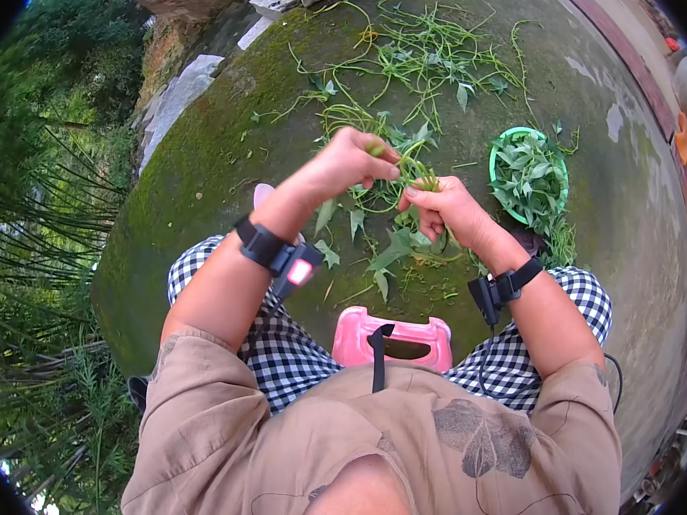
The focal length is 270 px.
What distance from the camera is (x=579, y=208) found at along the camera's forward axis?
65.1 cm

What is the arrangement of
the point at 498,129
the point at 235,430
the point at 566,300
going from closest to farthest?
the point at 235,430, the point at 566,300, the point at 498,129

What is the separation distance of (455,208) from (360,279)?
1.724 feet

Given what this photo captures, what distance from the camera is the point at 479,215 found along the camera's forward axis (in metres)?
0.30

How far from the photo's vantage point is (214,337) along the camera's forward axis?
0.26 m

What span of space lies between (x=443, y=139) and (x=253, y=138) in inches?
24.07

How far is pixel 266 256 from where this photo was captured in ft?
0.92

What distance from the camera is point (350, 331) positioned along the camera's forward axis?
0.67 m

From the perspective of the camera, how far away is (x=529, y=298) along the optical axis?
26.0 centimetres

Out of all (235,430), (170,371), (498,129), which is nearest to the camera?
(235,430)

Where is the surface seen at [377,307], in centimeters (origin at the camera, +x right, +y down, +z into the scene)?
(10.5, 15.4, 79.7)

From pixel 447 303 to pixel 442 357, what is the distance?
0.710 ft

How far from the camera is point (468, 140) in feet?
2.27

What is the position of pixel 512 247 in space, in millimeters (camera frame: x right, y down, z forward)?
(208, -12, 278)

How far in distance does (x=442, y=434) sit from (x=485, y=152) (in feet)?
2.56

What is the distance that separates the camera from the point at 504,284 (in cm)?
28.4

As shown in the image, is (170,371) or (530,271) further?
(530,271)

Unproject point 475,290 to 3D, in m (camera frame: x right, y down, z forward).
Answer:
(0.187, 0.046, 0.339)

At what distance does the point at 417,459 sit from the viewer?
180 millimetres

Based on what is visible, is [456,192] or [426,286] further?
[426,286]

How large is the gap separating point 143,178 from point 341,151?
1.14 metres

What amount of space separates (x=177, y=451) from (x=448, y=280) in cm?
76.7

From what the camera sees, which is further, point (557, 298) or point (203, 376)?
point (557, 298)
